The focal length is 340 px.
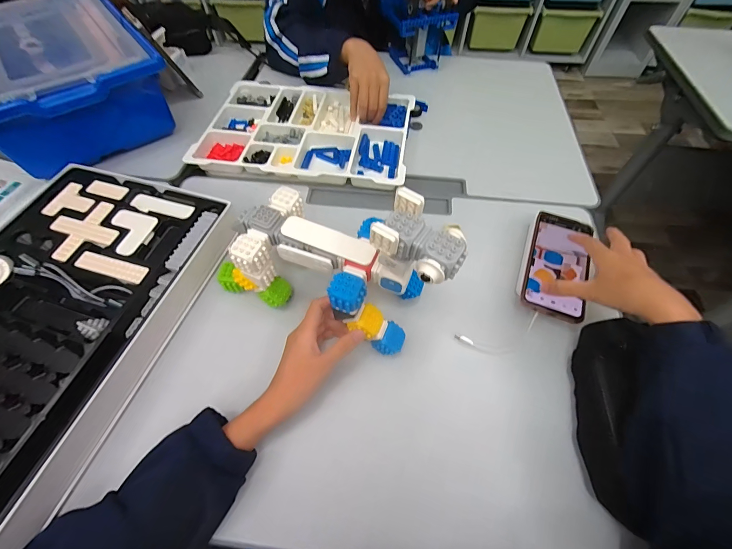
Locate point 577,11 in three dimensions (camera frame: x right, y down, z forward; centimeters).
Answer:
(108.7, -135.8, 173.6)

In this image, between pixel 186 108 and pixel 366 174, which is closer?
pixel 366 174

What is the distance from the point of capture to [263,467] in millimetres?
362

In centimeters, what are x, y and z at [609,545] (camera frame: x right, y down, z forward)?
(23.7, 26.5, 32.9)

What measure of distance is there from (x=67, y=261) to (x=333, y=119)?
49.7cm

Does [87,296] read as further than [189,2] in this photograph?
No

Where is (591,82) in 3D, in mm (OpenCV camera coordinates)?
(1351, -1148, 2018)

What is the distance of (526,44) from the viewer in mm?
1864

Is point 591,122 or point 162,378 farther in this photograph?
point 591,122

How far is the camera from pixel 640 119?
5.387 ft

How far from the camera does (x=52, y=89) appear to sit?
488 millimetres

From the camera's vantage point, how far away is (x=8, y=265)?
0.441 metres

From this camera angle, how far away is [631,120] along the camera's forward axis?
167.0 cm

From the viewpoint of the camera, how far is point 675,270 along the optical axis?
122.6cm

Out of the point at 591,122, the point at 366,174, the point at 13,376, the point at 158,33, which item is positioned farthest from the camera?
the point at 591,122

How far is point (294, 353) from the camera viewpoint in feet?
1.218

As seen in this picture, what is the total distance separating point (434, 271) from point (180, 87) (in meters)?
0.782

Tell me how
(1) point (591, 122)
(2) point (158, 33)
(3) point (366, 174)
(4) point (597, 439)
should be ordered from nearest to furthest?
1. (4) point (597, 439)
2. (3) point (366, 174)
3. (2) point (158, 33)
4. (1) point (591, 122)

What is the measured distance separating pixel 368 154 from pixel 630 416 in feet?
1.734

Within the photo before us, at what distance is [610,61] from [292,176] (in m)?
2.266

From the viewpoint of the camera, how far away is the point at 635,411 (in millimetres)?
313

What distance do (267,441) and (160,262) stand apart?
10.71 inches

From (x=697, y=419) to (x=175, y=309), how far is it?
542 millimetres
